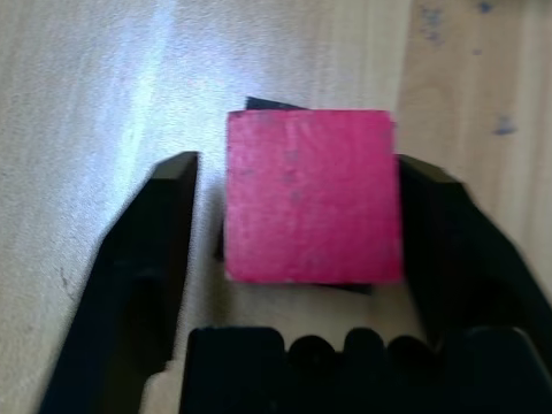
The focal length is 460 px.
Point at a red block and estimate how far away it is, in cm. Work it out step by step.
Location: (313, 216)
Edges: (313, 110), (313, 282)
Apparent span = 282 - 110 = 172 px
Actual span: about 4.2 cm
Distance from the camera = focal length * actual span / apparent span = 460 * 4.2 / 172 = 11.2 cm
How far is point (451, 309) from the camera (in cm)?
9.1
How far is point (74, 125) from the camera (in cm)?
15.7
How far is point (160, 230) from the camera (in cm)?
8.9
